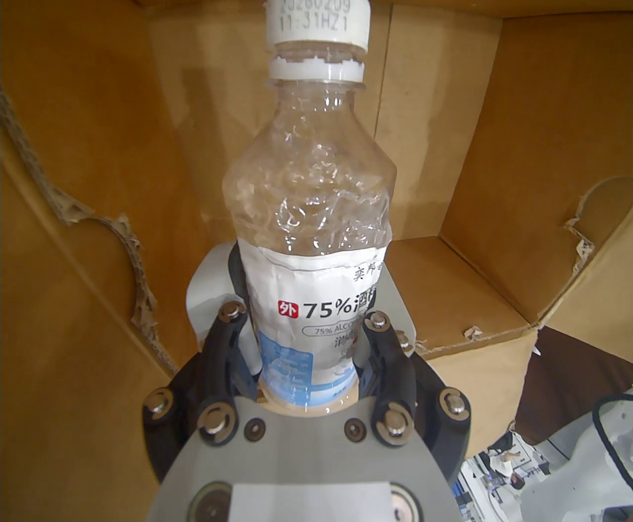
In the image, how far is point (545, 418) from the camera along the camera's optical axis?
521mm

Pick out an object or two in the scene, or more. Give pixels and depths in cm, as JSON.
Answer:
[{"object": "bottle", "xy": [309, 207], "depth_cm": 7.5}]

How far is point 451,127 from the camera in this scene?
0.757ft

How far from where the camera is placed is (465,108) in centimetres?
22.1

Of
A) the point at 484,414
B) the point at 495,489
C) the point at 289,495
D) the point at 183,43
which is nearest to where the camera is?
the point at 289,495

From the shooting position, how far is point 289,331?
0.097m

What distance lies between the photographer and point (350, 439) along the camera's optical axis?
56mm

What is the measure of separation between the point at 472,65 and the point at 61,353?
33.9 centimetres

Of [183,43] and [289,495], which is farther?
[183,43]

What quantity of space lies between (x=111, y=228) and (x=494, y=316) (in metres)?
0.274

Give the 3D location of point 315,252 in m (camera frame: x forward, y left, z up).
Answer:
(0.077, -0.003, 0.003)

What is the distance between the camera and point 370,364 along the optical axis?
0.090 meters

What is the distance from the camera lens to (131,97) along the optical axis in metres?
0.126

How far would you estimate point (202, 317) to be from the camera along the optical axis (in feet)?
0.323

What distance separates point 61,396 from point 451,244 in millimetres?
338

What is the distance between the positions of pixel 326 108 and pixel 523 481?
6003mm

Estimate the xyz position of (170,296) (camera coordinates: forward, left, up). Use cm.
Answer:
(15.2, 9.1, -2.2)
